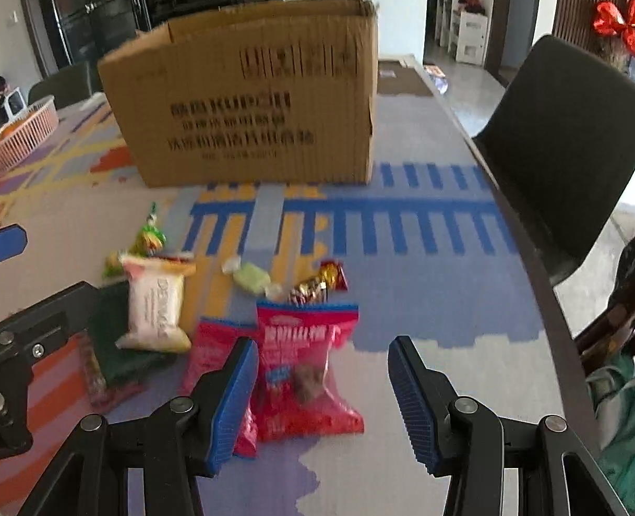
Looking at the gold-wrapped candy at x=319, y=284 and pixel x=433, y=5, what sits nearer the lens is the gold-wrapped candy at x=319, y=284.
Looking through the camera, pixel x=297, y=182 is about 28.8 centimeters away.
Between pixel x=155, y=206 and the open cardboard box at x=256, y=106, the distance is 14.6 centimeters.
Out of the pale green candy at x=251, y=276 and pixel x=155, y=206, closest to the camera is the pale green candy at x=251, y=276.
The open cardboard box at x=256, y=106 lies at roughly 22.4 centimeters from the camera.
